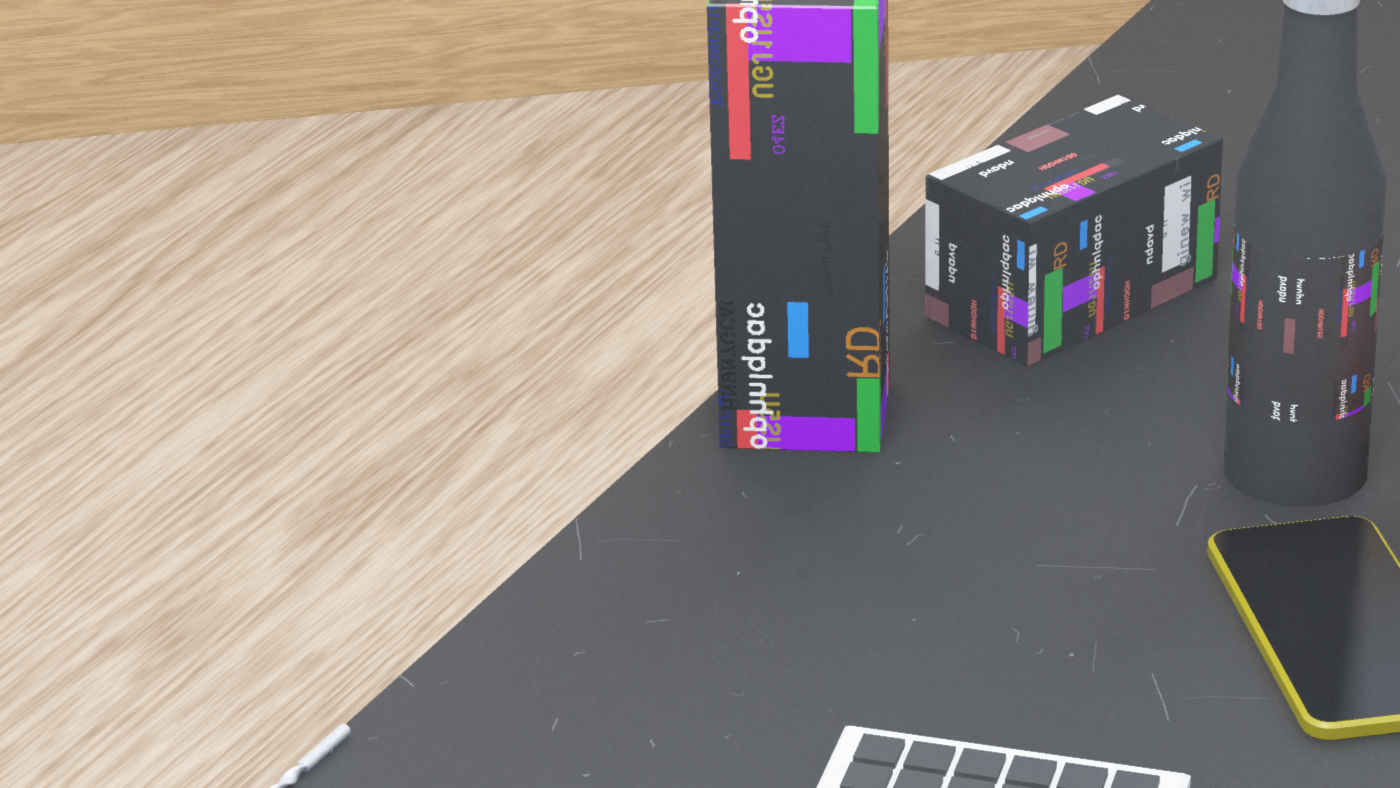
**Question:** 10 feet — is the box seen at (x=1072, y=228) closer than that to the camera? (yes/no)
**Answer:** yes

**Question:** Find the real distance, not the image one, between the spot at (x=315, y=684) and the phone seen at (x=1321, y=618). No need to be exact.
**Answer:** roughly 5 feet

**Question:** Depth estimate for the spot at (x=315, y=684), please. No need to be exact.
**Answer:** roughly 10 feet

